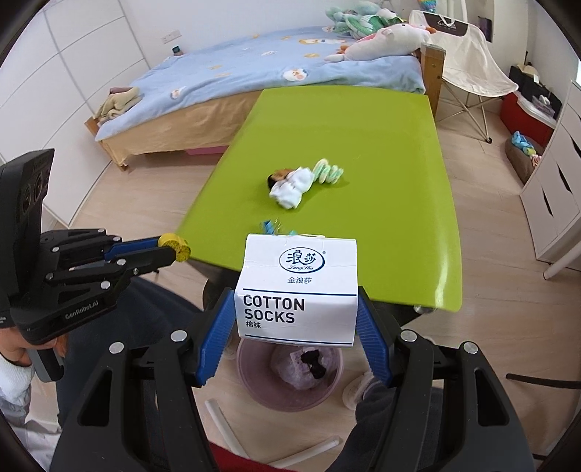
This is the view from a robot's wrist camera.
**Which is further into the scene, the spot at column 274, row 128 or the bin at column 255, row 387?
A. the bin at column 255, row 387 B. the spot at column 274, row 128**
B

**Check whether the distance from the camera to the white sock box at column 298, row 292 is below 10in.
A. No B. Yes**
B

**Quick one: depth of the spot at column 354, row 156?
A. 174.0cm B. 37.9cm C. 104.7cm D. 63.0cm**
B

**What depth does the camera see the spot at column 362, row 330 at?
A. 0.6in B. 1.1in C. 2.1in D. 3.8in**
D

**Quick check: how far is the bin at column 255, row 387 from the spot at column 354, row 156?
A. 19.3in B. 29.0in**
A

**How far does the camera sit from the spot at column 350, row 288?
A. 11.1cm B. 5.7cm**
A

